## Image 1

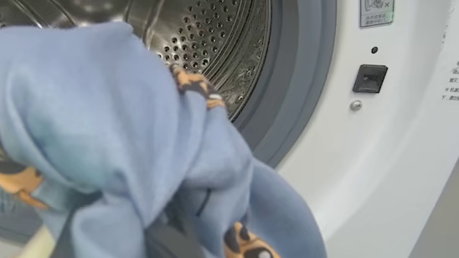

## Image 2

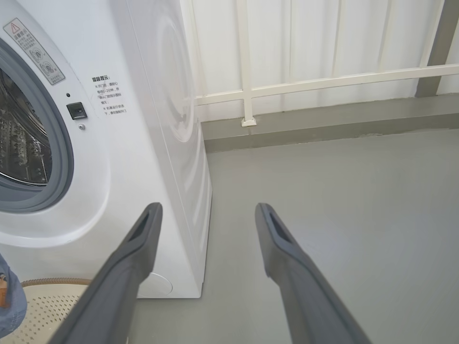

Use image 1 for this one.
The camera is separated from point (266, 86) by 12.7 in.
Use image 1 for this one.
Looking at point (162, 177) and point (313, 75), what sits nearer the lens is point (162, 177).
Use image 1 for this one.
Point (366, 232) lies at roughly 15.2 in from the camera.
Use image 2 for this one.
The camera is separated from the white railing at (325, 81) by 42.0 in.
